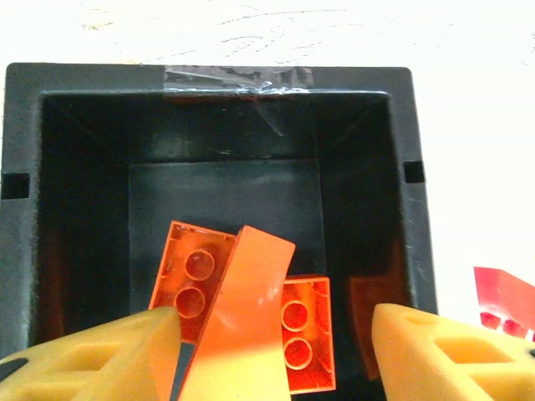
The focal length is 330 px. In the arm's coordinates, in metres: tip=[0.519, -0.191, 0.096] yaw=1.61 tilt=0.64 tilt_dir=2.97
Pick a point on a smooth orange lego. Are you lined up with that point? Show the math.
Smooth orange lego: pixel (242, 317)
Going straight down, the gripper lands at: (271, 314)
Error right in the image ≈ -0.010 m
Error up in the image ≈ -0.001 m
Image right, in the arm's axes = (cos(yaw), sin(yaw)) = (cos(1.61), sin(1.61)) = (-0.039, 0.999)
Image up, in the arm's axes = (-sin(yaw), cos(yaw)) = (-0.999, -0.039)
Move = error right × image right + error up × image up = -0.010 × (-0.039, 0.999) + (-0.001) × (-0.999, -0.039) = (0.001, -0.010) m
Target = tip + move = (0.519, -0.191) + (0.001, -0.010) = (0.520, -0.201) m
Distance to move = √(0.001² + (-0.010)²) = 0.010 m
Lined up (within 0.02 m)? 0.010 < 0.02, so yes
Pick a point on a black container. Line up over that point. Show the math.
Black container: pixel (418, 126)
Going straight down, the gripper lands at: (271, 314)
Error right in the image ≈ 0.044 m
Error up in the image ≈ 0.056 m
Image right, in the arm's axes = (cos(yaw), sin(yaw)) = (cos(1.61), sin(1.61)) = (-0.039, 0.999)
Image up, in the arm's axes = (-sin(yaw), cos(yaw)) = (-0.999, -0.039)
Move = error right × image right + error up × image up = 0.044 × (-0.039, 0.999) + 0.056 × (-0.999, -0.039) = (-0.058, 0.042) m
Target = tip + move = (0.519, -0.191) + (-0.058, 0.042) = (0.461, -0.149) m
Distance to move = √((-0.058)² + 0.042²) = 0.072 m
Already lined up (within 0.02 m)? 0.072 ≥ 0.02, so no
